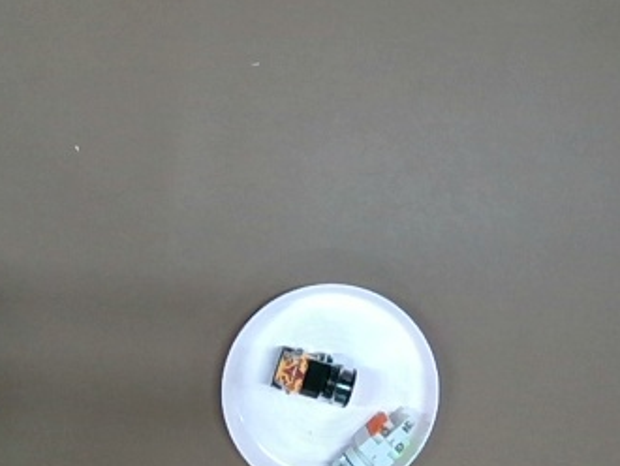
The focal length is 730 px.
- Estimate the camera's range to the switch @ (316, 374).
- 599 mm.
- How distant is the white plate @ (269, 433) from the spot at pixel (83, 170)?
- 276 mm.
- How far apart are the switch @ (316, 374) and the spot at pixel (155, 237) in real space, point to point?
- 181 mm.
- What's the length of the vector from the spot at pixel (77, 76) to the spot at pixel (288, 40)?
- 181 mm.
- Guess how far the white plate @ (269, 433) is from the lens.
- 622 mm.
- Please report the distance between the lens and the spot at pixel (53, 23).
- 622 mm.
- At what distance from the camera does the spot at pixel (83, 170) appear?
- 622 mm.
